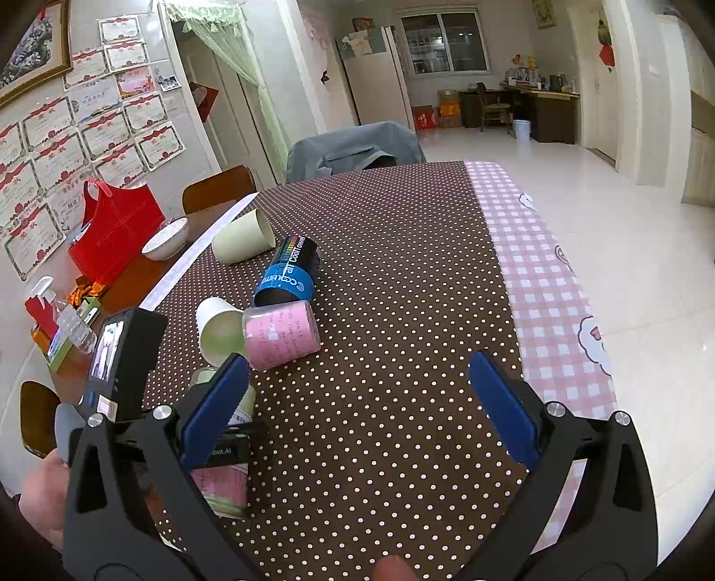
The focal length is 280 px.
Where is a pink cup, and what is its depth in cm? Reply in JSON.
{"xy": [281, 334], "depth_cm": 24.9}
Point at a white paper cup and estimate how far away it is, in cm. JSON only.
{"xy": [249, 234], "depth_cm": 43.8}
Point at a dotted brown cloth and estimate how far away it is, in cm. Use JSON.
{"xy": [383, 456], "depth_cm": 18.4}
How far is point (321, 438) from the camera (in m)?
0.208
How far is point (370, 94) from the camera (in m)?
3.095
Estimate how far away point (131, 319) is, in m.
0.148
